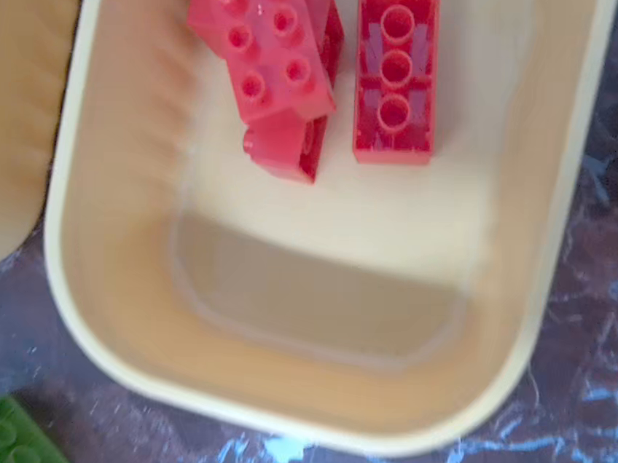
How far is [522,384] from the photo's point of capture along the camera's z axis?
0.666ft

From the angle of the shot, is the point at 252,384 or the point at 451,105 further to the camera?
the point at 451,105

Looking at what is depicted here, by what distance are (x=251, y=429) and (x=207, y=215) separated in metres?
0.09

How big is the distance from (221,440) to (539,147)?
0.591ft

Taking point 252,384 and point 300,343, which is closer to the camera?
point 252,384

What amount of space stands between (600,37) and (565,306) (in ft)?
0.34

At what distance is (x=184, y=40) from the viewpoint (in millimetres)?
223

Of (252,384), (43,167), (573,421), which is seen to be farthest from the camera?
(43,167)

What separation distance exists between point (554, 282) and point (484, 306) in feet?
0.14

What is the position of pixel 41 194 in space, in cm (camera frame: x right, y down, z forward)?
(-11.9, -1.4, 24.2)

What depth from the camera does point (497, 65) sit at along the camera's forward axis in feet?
0.69

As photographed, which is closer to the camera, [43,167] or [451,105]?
[451,105]

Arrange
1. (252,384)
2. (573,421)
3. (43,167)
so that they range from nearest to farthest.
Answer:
(252,384) → (573,421) → (43,167)

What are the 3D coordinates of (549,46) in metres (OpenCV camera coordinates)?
(0.091, -0.065, 0.184)

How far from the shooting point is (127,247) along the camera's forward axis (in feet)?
0.67

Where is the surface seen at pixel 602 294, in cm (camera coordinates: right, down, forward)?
(12.8, 2.6, 20.0)

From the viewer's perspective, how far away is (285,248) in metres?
0.22

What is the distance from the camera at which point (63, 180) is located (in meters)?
0.18

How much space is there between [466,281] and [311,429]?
0.306 feet

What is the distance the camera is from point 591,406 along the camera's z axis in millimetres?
196

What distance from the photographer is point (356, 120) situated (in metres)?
0.20

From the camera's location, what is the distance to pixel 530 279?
146 mm

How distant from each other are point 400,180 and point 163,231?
4.16 inches
